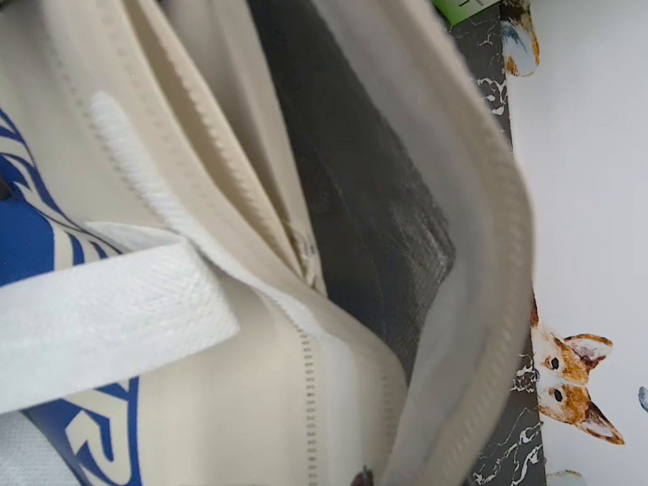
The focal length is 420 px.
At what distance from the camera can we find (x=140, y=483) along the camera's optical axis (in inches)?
5.66

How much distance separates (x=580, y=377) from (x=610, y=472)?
0.13 metres

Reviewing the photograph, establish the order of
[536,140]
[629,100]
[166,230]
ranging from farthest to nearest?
[536,140] > [629,100] > [166,230]

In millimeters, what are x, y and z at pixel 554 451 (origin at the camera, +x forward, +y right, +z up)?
(570, 346, -295)

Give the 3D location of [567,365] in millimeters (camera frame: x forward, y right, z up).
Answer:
(521, 336, -158)

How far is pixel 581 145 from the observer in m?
0.45

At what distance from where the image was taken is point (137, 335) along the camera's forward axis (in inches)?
4.27

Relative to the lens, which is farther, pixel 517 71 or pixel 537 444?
pixel 537 444

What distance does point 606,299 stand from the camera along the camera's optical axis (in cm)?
45.8

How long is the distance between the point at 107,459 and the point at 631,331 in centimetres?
52.4

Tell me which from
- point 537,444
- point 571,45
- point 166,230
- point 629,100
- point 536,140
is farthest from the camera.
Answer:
point 537,444

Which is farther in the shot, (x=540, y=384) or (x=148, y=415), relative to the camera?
(x=540, y=384)

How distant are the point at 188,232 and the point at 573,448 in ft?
2.14

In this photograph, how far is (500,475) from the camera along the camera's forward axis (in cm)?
50.2

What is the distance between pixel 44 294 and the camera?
0.12 m

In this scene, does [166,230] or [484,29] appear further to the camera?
[484,29]

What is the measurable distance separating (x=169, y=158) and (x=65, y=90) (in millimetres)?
21

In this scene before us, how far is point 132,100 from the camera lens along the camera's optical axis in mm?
81

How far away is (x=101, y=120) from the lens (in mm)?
86

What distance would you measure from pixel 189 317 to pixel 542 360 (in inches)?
22.96

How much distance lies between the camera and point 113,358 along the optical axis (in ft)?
0.36

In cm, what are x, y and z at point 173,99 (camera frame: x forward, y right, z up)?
(8.6, -2.6, 2.5)

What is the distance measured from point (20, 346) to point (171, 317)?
34 millimetres
